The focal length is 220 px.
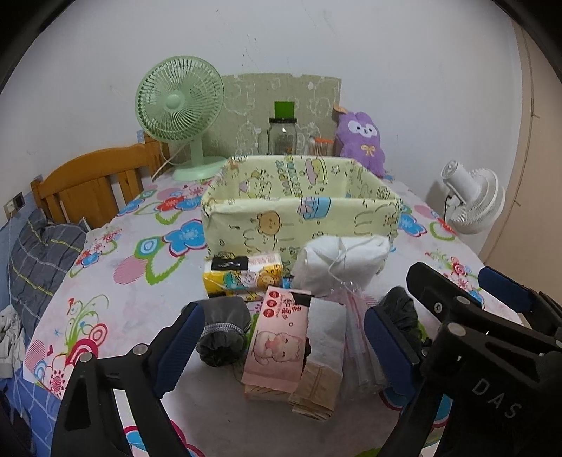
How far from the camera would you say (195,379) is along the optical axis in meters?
0.145

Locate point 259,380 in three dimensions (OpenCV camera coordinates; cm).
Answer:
(-1.6, 9.1, 12.5)

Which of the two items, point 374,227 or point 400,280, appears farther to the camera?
point 400,280

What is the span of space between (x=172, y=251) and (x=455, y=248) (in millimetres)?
456

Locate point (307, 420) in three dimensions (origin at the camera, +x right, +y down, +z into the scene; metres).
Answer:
(0.018, 0.131, 0.122)

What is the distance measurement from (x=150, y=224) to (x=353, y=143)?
0.532 m

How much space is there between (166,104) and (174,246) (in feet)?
1.051

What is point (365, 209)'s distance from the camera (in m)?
0.184

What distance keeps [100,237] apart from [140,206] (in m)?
0.123

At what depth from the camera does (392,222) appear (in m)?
0.198

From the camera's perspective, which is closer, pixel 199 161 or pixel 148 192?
pixel 148 192

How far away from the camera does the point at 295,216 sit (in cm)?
18.3

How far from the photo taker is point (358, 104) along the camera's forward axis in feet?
1.833

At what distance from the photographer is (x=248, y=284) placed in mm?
190

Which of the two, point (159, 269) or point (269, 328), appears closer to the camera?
point (269, 328)

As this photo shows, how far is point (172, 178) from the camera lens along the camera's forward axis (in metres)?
0.527

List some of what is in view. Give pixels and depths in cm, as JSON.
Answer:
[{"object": "grey pouch", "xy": [222, 328], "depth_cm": 14.8}, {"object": "yellow bin", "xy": [301, 214], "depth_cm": 18.3}, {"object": "pink tissue pack", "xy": [277, 339], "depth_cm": 14.9}]

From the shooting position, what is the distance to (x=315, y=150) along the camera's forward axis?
1.905 feet
